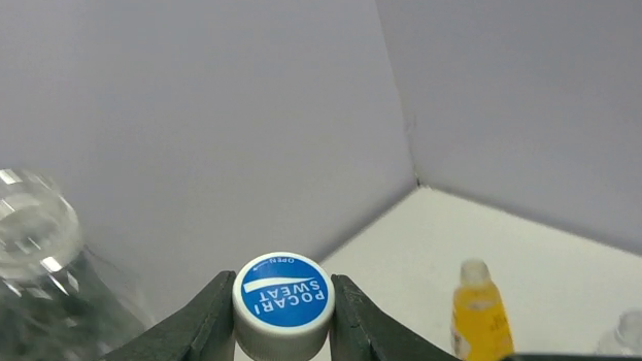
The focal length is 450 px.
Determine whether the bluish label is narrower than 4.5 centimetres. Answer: yes
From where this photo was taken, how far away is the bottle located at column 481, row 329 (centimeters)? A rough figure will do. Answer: roughly 50 centimetres
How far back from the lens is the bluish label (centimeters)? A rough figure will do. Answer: roughly 13 centimetres
